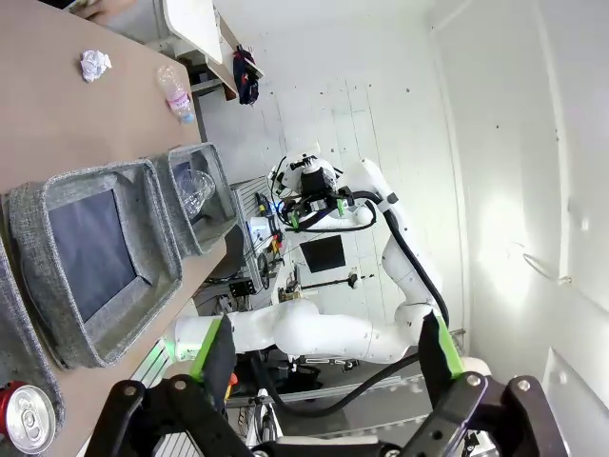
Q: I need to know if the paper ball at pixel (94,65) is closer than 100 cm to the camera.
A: Yep
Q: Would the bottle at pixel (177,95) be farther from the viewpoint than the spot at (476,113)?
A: Nope
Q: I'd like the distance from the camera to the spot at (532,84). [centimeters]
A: 170.7
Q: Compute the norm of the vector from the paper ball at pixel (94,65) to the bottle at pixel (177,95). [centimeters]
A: 33.8
